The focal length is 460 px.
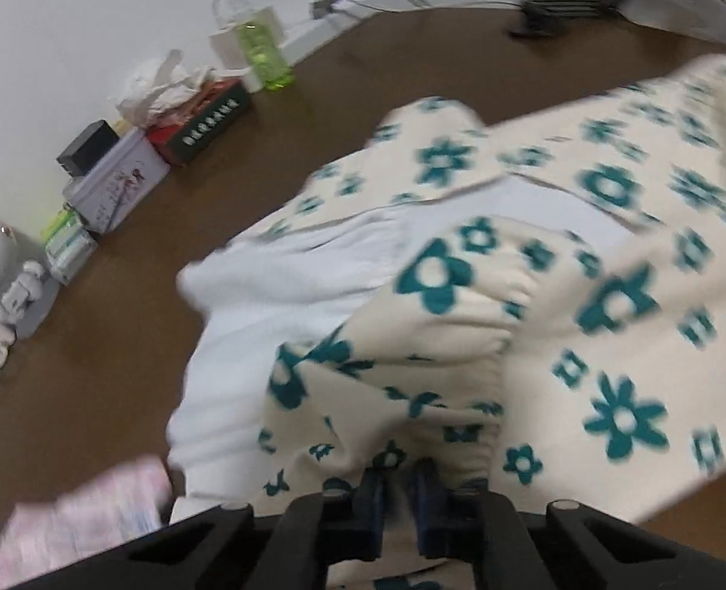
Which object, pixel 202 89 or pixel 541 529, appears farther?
pixel 202 89

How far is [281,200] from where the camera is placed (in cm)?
33.6

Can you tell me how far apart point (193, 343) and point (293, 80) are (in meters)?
0.35

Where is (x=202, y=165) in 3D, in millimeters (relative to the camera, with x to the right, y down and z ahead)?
(-161, -133, 437)

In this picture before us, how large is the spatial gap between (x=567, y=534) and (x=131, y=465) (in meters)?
0.25

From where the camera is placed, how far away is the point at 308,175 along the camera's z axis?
0.34 meters

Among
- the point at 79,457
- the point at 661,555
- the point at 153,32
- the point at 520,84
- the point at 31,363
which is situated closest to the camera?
the point at 661,555

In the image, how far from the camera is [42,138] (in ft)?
1.34

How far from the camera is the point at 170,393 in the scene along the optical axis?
26.2 cm

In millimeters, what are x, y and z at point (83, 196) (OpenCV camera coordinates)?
(-288, -113, 414)

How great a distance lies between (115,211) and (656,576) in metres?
0.52

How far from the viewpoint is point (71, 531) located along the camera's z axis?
195mm

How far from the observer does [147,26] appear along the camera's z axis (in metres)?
0.44

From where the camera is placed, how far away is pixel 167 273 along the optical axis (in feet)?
1.12

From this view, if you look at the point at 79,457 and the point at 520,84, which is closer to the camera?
the point at 79,457

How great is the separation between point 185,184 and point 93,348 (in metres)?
0.18

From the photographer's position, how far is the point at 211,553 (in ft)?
0.23

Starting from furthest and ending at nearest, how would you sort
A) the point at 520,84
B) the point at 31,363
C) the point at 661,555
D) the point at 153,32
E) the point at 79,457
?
the point at 153,32, the point at 31,363, the point at 520,84, the point at 79,457, the point at 661,555

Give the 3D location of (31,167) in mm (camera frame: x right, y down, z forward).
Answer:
(-371, -159, 412)

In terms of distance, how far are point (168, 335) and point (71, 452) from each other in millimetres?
114

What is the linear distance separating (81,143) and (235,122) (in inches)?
6.66

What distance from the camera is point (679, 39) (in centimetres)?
31.6

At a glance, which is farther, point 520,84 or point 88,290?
point 88,290
